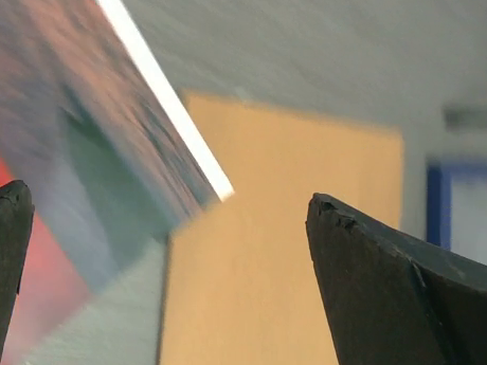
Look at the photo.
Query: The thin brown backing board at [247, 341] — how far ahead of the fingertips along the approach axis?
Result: 0.052 metres ahead.
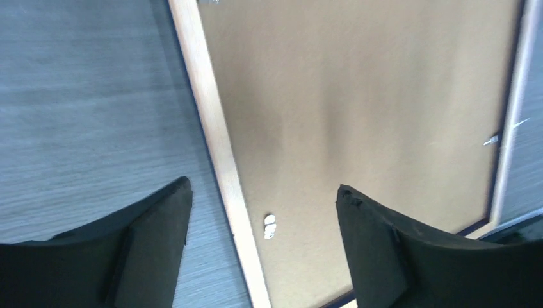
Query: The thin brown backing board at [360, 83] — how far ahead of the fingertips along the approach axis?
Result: 0.110 metres ahead.
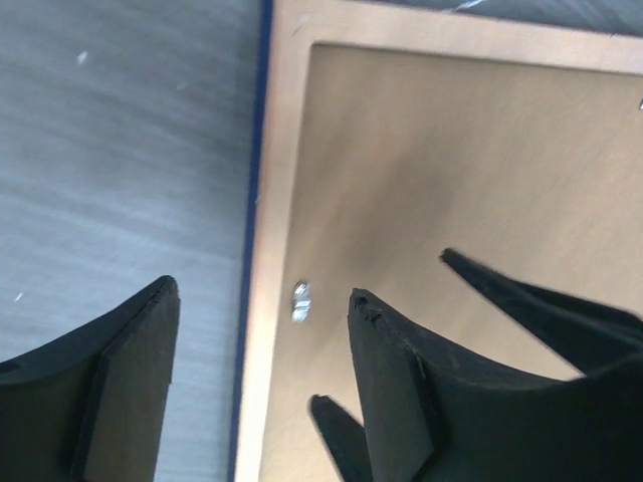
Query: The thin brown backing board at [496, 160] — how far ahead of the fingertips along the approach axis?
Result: 0.095 metres ahead.
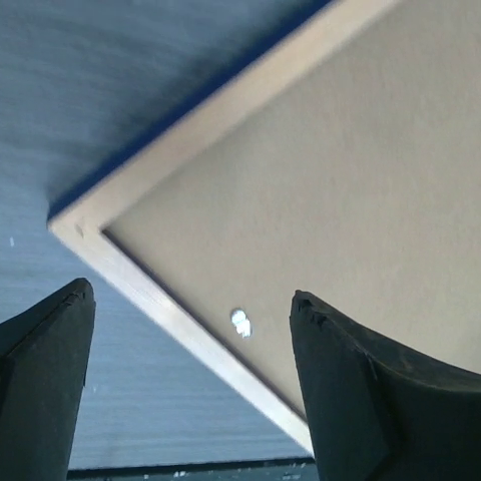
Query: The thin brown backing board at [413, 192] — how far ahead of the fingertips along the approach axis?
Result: 0.093 metres ahead.
